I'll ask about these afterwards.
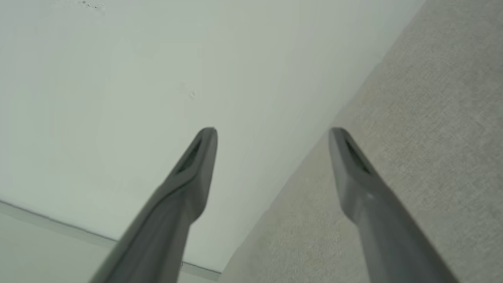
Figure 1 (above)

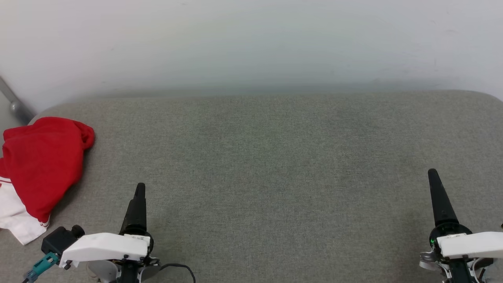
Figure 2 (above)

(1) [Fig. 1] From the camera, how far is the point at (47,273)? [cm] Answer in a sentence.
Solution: It's about 89.5 centimetres away.
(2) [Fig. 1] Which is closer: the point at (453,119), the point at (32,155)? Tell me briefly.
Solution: The point at (453,119), it seems.
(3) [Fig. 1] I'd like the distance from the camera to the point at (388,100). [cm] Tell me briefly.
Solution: Approximately 31.6 centimetres.
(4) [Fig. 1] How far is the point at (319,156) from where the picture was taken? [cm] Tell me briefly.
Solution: 43.9 centimetres from the camera.
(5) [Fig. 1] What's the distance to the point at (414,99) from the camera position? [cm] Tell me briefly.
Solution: Roughly 27.4 centimetres.
